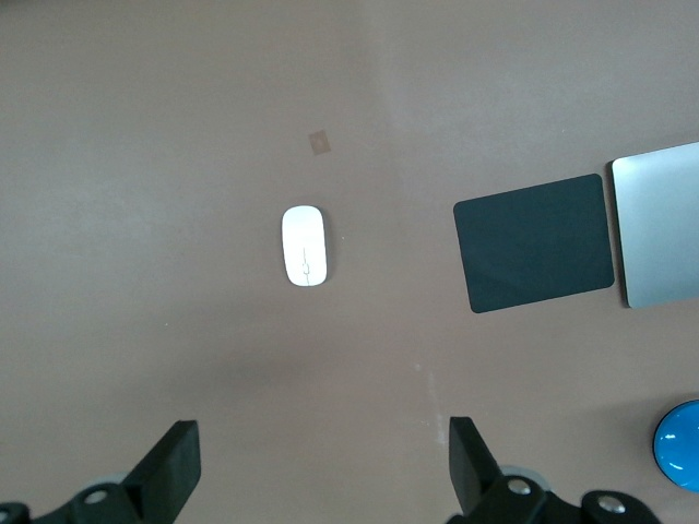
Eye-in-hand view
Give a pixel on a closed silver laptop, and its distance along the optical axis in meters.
column 658, row 224, 0.587 m
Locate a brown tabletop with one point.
column 143, row 143
